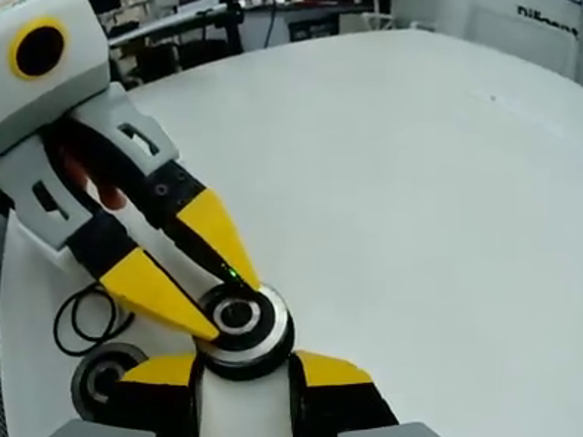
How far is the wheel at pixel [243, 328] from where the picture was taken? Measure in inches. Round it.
approx. 5 inches
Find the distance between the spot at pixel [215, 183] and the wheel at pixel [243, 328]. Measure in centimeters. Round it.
approx. 14 centimeters
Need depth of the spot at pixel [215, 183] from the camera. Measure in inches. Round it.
approx. 9 inches
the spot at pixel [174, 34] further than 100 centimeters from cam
no
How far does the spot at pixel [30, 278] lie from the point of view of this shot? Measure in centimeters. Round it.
approx. 16 centimeters
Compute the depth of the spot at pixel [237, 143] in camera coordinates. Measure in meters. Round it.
approx. 0.28 meters
